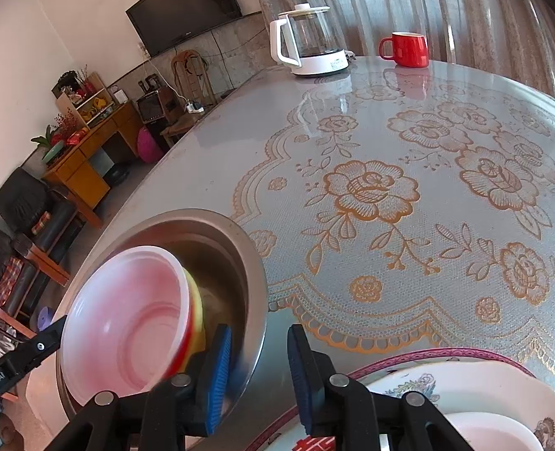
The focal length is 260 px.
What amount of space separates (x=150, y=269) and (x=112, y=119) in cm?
281.0

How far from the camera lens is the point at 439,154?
235 mm

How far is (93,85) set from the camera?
2.10 m

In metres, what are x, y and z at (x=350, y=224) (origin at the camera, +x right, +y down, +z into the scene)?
(0.058, -0.002, 0.200)

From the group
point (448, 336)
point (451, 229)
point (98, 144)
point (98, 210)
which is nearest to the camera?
point (448, 336)

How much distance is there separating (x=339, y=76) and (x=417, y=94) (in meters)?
0.19

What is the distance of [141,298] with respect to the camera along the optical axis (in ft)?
0.53

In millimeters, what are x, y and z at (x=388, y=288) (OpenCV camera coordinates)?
(74, 39, 155)

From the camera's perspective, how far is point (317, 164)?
0.874 ft

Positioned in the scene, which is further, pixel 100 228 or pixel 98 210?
pixel 98 210

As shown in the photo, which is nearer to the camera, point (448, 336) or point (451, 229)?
point (448, 336)

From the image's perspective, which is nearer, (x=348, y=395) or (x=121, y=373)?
(x=348, y=395)

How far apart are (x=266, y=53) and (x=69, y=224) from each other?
2425 millimetres

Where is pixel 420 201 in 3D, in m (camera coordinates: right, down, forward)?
(0.124, -0.025, 0.198)

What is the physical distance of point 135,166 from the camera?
2.59m

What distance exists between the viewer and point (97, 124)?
206.4 cm

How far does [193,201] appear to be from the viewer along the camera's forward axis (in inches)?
11.16

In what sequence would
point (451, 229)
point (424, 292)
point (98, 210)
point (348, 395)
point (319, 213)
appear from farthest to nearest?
point (98, 210) → point (319, 213) → point (451, 229) → point (424, 292) → point (348, 395)

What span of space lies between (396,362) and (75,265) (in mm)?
2542

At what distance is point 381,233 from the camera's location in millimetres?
187

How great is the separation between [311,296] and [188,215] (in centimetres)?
10.1

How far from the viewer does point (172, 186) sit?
32.6 centimetres

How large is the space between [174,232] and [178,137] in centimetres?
225.8
